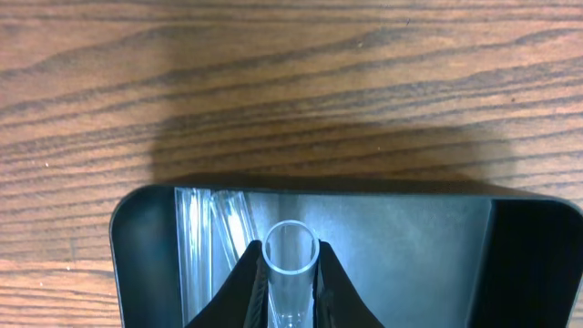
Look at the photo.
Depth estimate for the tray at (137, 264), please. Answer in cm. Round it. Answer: It's 13 centimetres away.
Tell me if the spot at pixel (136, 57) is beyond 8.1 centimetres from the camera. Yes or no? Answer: Yes.
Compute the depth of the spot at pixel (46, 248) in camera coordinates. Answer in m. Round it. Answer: The camera is 0.16 metres from the spot at pixel (46, 248).
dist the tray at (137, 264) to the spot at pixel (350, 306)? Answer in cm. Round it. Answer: Roughly 10 centimetres.
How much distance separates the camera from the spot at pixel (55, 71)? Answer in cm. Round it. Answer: Around 14 centimetres.
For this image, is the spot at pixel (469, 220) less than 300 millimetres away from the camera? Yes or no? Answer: Yes.
